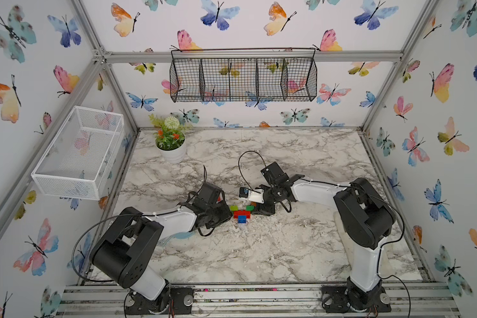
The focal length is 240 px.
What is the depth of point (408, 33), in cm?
90.9
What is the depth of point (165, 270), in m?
0.814
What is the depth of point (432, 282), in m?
0.830
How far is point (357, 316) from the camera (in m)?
0.719
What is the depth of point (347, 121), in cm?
125.5
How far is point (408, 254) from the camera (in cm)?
84.9
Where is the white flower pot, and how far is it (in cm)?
(173, 155), 104.6 cm
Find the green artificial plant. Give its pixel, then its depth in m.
(170, 135), 0.988 m
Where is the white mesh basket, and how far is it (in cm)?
(82, 154), 88.4 cm
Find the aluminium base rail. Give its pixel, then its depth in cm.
(413, 299), 77.0 cm
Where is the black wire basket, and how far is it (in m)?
(246, 74), 0.990 m
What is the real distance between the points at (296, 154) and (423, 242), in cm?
57.7
